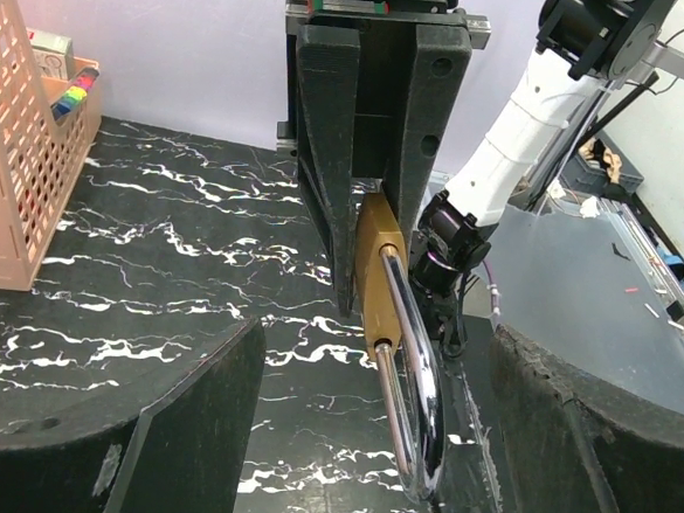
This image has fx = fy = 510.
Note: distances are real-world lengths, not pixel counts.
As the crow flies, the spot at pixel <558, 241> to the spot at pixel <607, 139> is 248.6 centimeters.
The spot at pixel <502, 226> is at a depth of 85.9 centimeters.
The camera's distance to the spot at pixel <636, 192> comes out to 274.9 centimeters.
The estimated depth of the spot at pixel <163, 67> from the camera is 74.3 centimeters.
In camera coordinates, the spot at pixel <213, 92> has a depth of 77.6 centimeters.
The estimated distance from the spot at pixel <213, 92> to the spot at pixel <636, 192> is 272.0 centimeters.
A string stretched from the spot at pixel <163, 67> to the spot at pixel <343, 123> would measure 63.6 centimeters.
